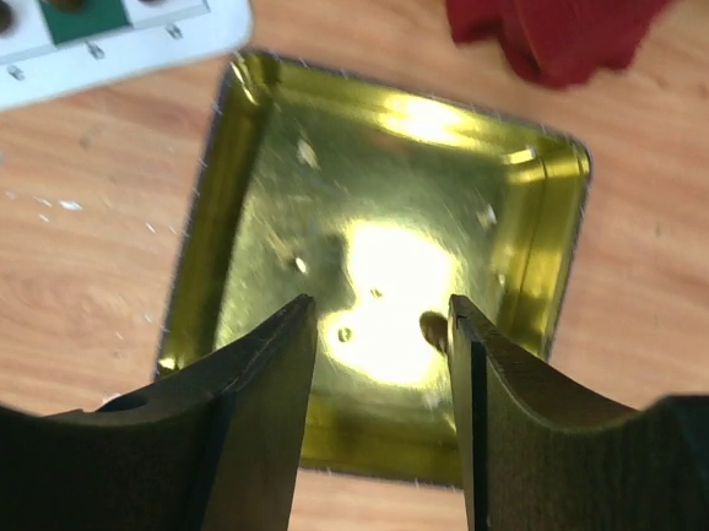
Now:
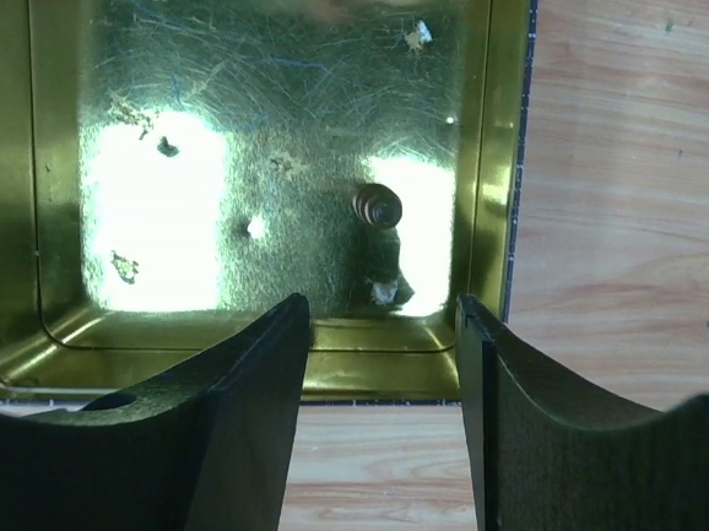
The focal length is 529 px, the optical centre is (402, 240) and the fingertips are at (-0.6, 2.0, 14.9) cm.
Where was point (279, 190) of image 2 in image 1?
[370, 311]
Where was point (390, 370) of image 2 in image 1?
[425, 459]
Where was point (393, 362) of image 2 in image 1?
[428, 453]
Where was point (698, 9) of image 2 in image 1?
[678, 222]
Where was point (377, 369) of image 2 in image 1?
[418, 459]
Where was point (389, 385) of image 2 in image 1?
[421, 470]
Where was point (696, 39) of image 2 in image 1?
[674, 242]
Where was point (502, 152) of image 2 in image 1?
[539, 301]
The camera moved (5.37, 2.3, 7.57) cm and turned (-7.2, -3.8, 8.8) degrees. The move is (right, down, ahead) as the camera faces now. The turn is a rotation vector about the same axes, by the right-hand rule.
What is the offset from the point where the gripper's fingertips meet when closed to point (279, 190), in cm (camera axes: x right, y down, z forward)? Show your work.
Match in image 1: (370, 311)
Lens distortion: small
Corrected for the turn = (370, 311) rotated by (7.2, 3.8, -8.8) degrees = (411, 246)
Shift in x = 411 - 279 = 132 px
Pixels from centre = 411 - 402 = 9 px
Depth = (focal length * move right - pixels from centre * move ahead) / shift = (529 * 5.37 - 9 * 7.57) / 132 = (2840.73 - 68.13) / 132 = 2772.6 / 132 = 21.0 cm
Right of the camera = (x - centre x) * depth / focal length = (279 - 402) * 21.0 / 529 = -4.9 cm
Down from the camera = (y - centre y) * depth / focal length = (190 - 240) * 21.0 / 529 = -2.0 cm
From the fingertips = (right, down, depth) - fingertips = (-4.9, -2.0, 21.0) - (-0.6, 2.0, 14.9) = (-4.3, -4.0, 6.1) cm
Between the fingers? no
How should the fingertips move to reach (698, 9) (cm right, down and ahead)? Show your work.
Match in image 1: (678, 222)
Lens distortion: small
Corrected for the turn = (678, 222) rotated by (7.2, 3.8, -8.8) degrees = (718, 106)
Shift in y = 106 - 9 = 97 px
Pixels from centre = 106 - 240 = -134 px
Depth = (focal length * move down - pixels from centre * move ahead) / shift = (529 * 2.3 - (-134) * 7.57) / 97 = (1216.7 - (-1014.38)) / 97 = 2231.08 / 97 = 23.0 cm
Right of the camera ~ 13.0 cm
Down from the camera ~ -10.2 cm
From the fingertips = (right, down, depth) - fingertips = (13.0, -10.2, 23.0) - (-0.6, 2.0, 14.9) = (13.6, -12.2, 8.1) cm
Between the fingers? no
